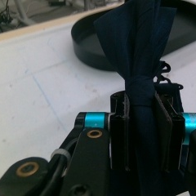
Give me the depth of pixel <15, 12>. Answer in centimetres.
187.2 centimetres

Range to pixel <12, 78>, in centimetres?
27.5 centimetres

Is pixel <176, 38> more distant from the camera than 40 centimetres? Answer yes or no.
No

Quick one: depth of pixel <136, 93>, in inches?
3.6 inches

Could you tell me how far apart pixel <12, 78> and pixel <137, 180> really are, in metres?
0.247 metres

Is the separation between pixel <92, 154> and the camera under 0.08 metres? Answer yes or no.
Yes

